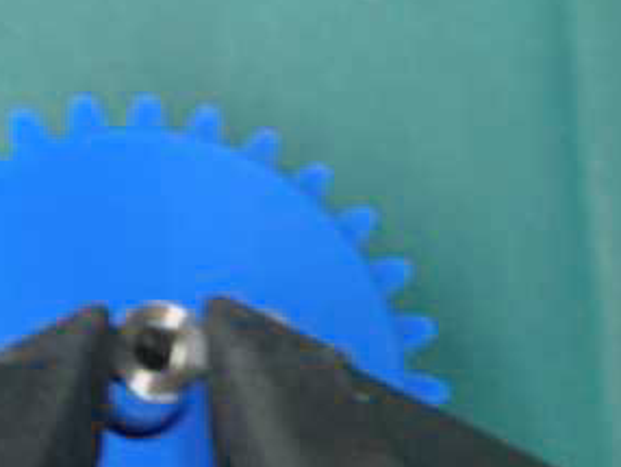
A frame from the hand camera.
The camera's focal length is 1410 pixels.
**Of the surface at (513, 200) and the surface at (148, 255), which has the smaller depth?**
surface at (148, 255)

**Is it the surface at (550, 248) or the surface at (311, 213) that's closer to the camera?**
surface at (311, 213)

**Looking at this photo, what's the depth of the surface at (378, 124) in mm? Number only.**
245

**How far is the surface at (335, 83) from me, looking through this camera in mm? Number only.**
246

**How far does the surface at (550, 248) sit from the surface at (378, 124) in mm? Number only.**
36

